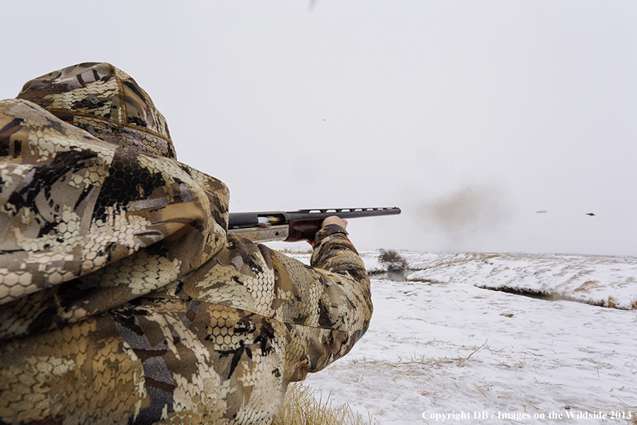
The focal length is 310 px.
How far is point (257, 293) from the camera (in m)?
0.572
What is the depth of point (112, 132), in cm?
55.5
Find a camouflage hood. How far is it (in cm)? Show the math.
Pixel: (103, 106)
Edges: (32, 79), (170, 136)
Apparent size = √((170 − 32)² + (136 − 79)²) = 149 px
True size ≈ 27.0 cm
Depth = focal length × true size / apparent size = 310 × 27.0 / 149 = 56.2 cm
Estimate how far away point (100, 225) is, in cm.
42.6
